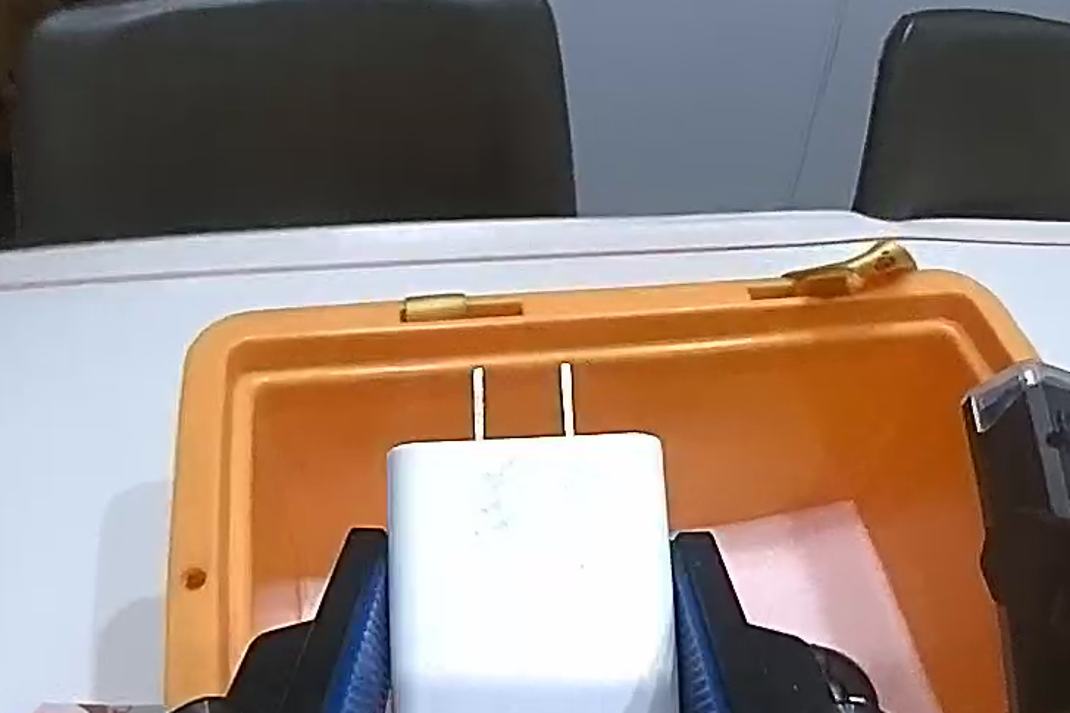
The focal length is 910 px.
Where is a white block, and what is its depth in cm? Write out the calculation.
Pixel: (535, 640)
Opposite edges: (392, 624), (671, 613)
Apparent size = √((671 − 392)² + (624 − 613)²) = 279 px
Physical size ≈ 3.4 cm
Distance from the camera = focal length × physical size ÷ apparent size = 910 × 3.4 ÷ 279 = 11.1 cm
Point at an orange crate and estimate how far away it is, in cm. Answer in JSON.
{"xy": [804, 394], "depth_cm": 33.4}
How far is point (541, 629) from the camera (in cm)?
10.3
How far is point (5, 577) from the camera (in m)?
0.35
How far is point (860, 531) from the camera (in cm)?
39.1
